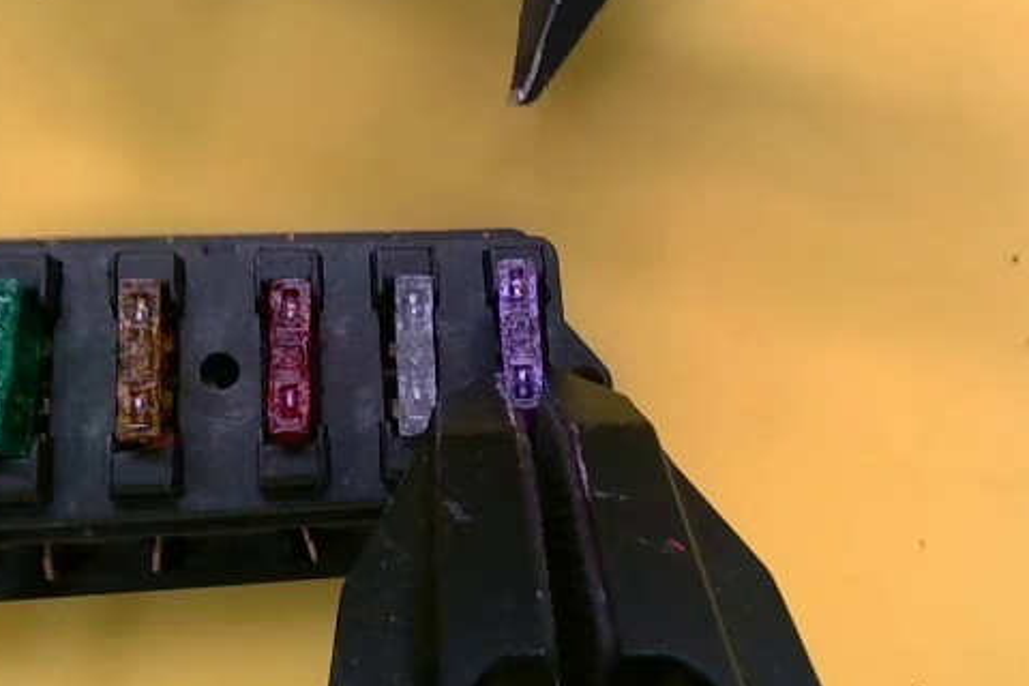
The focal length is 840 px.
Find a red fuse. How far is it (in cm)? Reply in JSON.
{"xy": [288, 296], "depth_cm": 11.1}
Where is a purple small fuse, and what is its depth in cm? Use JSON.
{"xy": [517, 277], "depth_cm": 11.3}
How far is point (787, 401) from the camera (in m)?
0.137
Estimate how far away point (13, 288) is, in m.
0.105
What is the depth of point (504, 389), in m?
0.100
